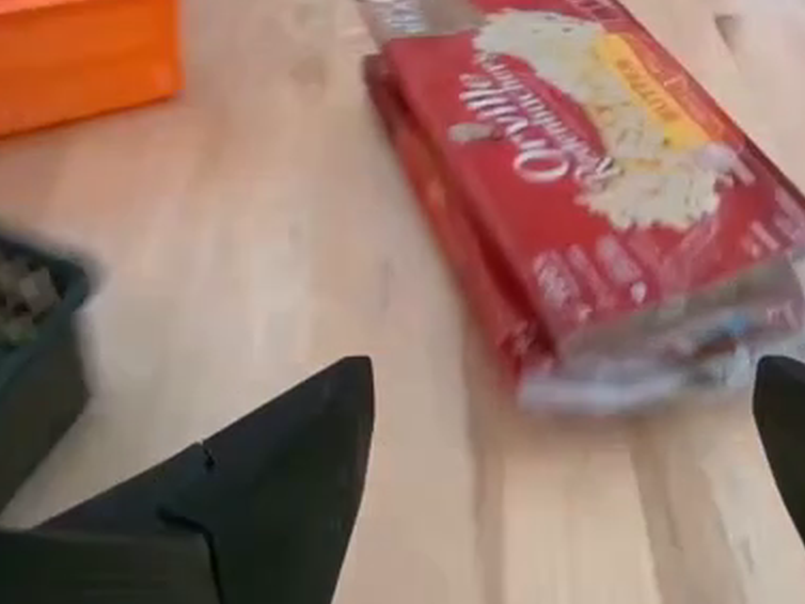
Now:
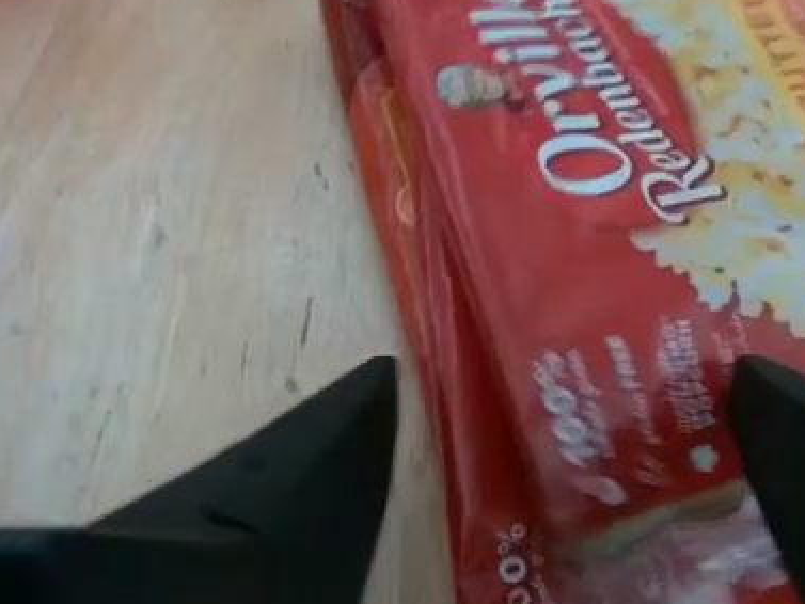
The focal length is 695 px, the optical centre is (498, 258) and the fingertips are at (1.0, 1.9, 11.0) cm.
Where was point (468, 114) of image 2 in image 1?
[470, 147]
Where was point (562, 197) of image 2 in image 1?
[532, 183]
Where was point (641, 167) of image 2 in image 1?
[574, 163]
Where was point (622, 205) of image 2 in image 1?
[566, 184]
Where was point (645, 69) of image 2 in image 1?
[568, 111]
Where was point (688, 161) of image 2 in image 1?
[600, 157]
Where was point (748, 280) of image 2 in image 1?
[642, 212]
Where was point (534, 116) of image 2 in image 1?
[508, 143]
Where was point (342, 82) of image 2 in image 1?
[391, 137]
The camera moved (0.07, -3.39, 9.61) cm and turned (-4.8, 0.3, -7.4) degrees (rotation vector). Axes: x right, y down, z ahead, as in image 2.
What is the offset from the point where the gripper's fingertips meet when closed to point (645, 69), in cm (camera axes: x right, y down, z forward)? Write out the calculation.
Match in image 1: (568, 111)
Lens distortion: small
Without the rotation = (568, 111) rotated by (4.8, -0.3, 7.4) degrees = (588, 60)
Disparity in x = 588 - 645 = -57 px
Pixels from centre = 588 - 498 = 90 px
Depth = (focal length * move right - pixels from centre * move ahead) / disparity = (695 * 0.07 - 90 * 9.61) / (-57) = (48.65 - 864.9) / (-57) = -816.25 / (-57) = 14.3 cm
Right of the camera = (x - centre x) * depth / focal length = (645 - 498) * 14.3 / 695 = 3.0 cm
Down from the camera = (y - centre y) * depth / focal length = (69 - 258) * 14.3 / 695 = -3.9 cm
Offset = (right, down, depth) - fingertips = (3.0, -3.9, 14.3) - (1.0, 1.9, 11.0) = (2.0, -5.8, 3.3) cm
Between the fingers? no
